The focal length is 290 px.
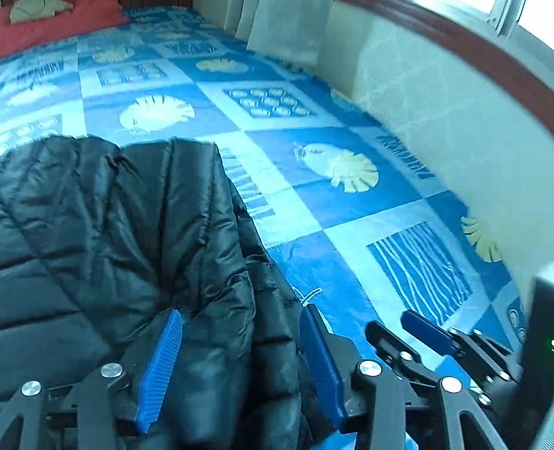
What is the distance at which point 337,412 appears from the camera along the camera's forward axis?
0.06 m

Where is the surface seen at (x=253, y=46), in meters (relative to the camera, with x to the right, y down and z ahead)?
(-0.050, -0.491, 0.676)

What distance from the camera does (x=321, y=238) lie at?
350 mm

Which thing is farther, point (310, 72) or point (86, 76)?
point (310, 72)

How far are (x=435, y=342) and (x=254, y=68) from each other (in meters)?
0.75

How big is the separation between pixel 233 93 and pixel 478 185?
0.54 meters

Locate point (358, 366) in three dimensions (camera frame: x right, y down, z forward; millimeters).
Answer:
(23, 38, 69)

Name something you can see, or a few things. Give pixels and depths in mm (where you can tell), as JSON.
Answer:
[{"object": "blue patterned bedspread", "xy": [331, 218], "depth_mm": 377}, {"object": "black puffer jacket", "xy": [96, 247]}]

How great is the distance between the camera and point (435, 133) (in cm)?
52.5

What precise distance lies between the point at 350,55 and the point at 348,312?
0.65 metres

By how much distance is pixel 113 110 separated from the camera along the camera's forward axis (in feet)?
1.42

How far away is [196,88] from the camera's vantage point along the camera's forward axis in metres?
0.55

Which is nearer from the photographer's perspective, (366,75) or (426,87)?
(426,87)

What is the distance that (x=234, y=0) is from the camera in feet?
2.48

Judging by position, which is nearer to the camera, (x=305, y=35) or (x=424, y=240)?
(x=424, y=240)

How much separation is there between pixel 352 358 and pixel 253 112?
51.8cm

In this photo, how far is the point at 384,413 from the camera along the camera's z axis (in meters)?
0.05

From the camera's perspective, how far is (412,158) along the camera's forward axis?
560 mm
